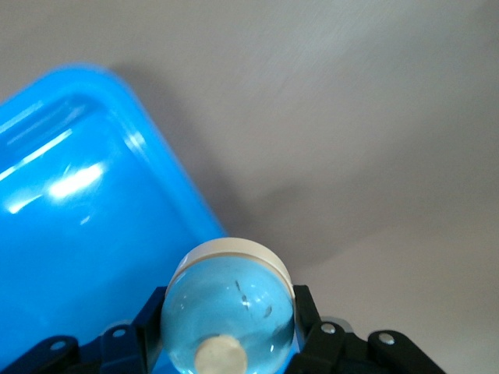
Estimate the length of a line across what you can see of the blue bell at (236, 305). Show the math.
Real span ≈ 5.6 cm
Endpoints: (163, 305), (295, 305)
Span in the image = 295 - 163 = 132 px
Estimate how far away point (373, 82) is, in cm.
20.8
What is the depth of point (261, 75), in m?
0.20
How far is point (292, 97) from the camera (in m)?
0.21
